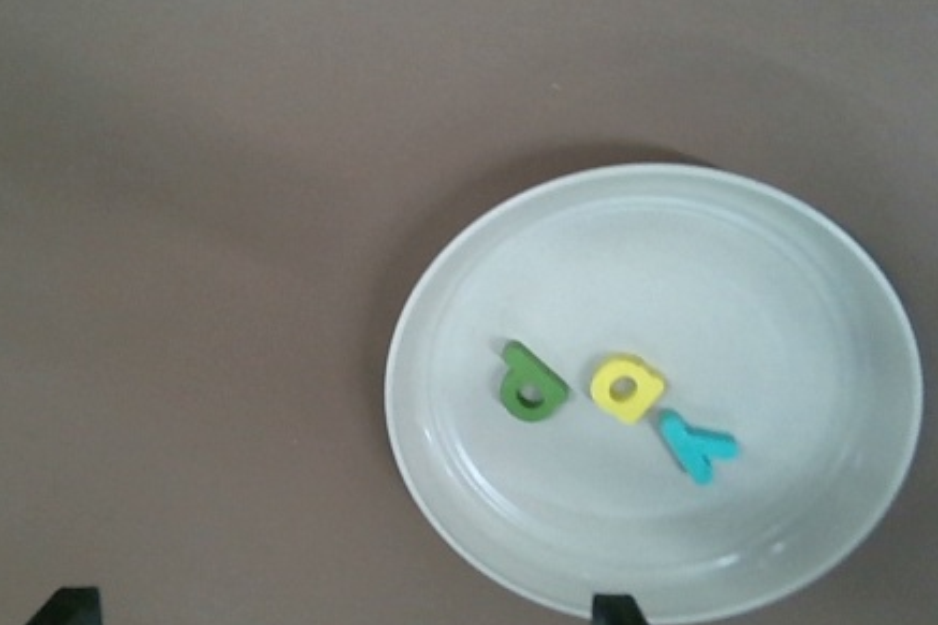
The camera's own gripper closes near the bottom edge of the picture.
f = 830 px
1. Estimate the sideways and vertical offset of the yellow letter near <623, 385> from the gripper's line of sight. (in millimeters) Reply in plain English.
The alignment correction needed for the yellow letter near <623, 385> in the gripper's own frame is 99 millimetres to the right and 9 millimetres up.
2. Estimate the sideways and vertical offset of the beige plate near <758, 284> from the gripper's line of sight. (in millimeters) Reply in plain English.
The alignment correction needed for the beige plate near <758, 284> in the gripper's own frame is 143 millimetres to the right and 51 millimetres up.
3. Estimate the sideways and vertical offset of the green letter near <531, 381> from the gripper's line of sight. (in millimeters) Reply in plain English.
The alignment correction needed for the green letter near <531, 381> in the gripper's own frame is 62 millimetres to the right and 10 millimetres up.
4. How far ahead along the tool axis is the beige plate near <758, 284> from the TCP, in millimeters? Reply in plain English.
The forward offset of the beige plate near <758, 284> from the gripper's fingertips along the approach axis is 150 millimetres.
5. Approach-axis distance from fingertips to the green letter near <531, 381>, please. (in millimeters) Reply in plain English.
The remaining forward travel before the fingers are even with the green letter near <531, 381> is 175 millimetres.
